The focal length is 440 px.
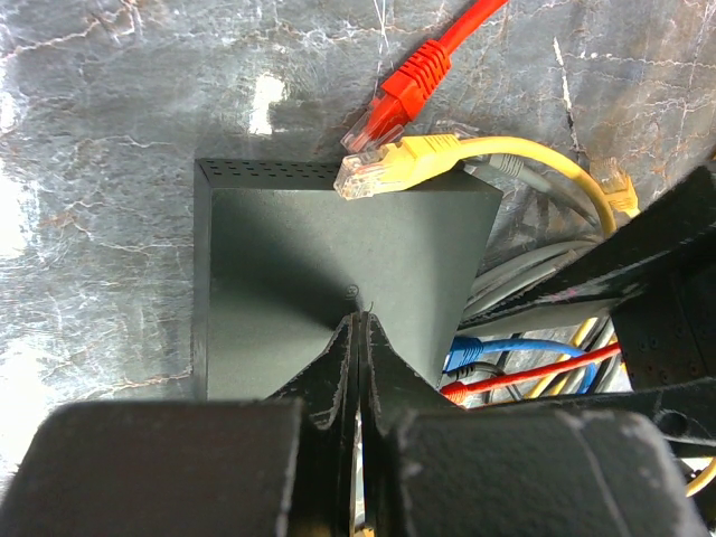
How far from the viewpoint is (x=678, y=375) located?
6.89 inches

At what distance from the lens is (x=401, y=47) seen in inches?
5.41

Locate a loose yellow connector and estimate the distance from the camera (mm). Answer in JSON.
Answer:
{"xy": [386, 168], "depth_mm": 122}

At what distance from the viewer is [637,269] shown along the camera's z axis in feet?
0.53

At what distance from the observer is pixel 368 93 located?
5.53 inches

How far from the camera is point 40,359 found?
134 mm

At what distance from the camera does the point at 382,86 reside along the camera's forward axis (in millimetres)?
136

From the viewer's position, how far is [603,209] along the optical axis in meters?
0.20

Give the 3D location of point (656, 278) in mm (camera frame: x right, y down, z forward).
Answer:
(116, 3, 173)

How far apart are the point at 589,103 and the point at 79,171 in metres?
0.20

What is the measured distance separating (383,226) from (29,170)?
9.4cm

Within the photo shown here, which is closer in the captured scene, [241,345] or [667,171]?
[241,345]

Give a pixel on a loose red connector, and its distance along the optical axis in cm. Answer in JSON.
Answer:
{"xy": [386, 105], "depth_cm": 13.6}

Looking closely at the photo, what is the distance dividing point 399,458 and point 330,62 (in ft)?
0.40

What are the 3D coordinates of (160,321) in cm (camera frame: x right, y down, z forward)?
(-6.9, 1.7, 14.7)

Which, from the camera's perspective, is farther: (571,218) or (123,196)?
(571,218)

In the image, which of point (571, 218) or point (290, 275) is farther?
point (571, 218)

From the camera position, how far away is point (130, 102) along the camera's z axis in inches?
4.34

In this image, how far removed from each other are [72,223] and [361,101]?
3.62 inches
